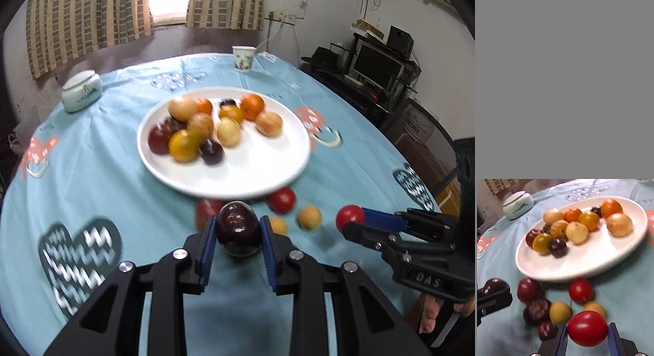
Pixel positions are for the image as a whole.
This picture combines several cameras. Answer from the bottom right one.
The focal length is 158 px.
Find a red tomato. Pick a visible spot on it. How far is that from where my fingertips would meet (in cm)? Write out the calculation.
Where the fingertips would meet: pixel (590, 331), depth ≈ 12.9 cm
Red tomato: pixel (587, 329), depth ≈ 11.4 cm
Ahead = object depth - fingertip depth = 11.4 - 12.9 = -1.5 cm
Right of the fingertips ≈ -0.2 cm
Down from the fingertips ≈ -0.6 cm
Distance = √(ahead² + right² + down²) = √((-1.5)² + (-0.2)² + (-0.6)²) = 1.6 cm
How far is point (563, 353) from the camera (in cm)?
10.0
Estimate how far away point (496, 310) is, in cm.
14.1
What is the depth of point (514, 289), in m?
0.27
